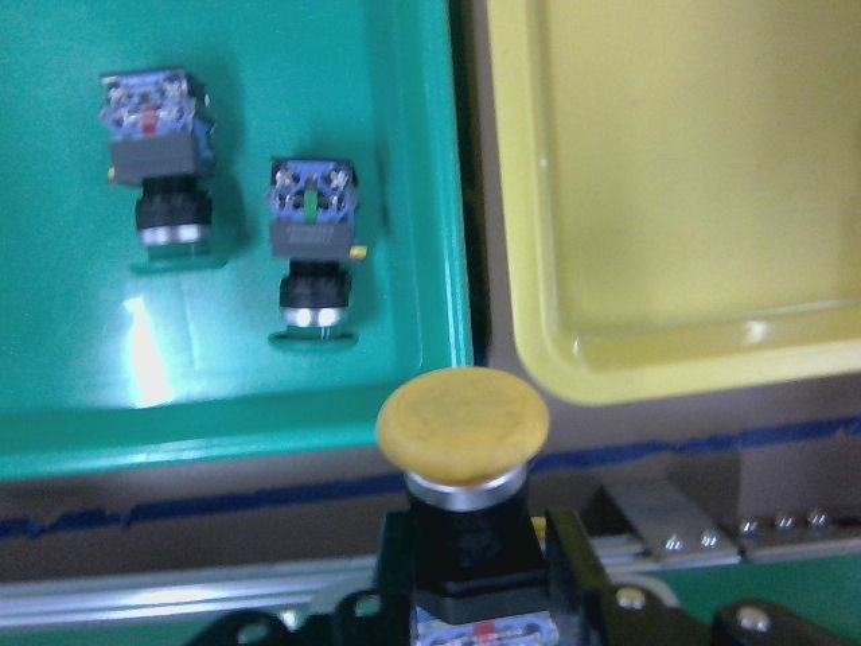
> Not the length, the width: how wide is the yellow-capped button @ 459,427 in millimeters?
39 mm
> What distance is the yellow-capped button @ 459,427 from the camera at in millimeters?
140 mm
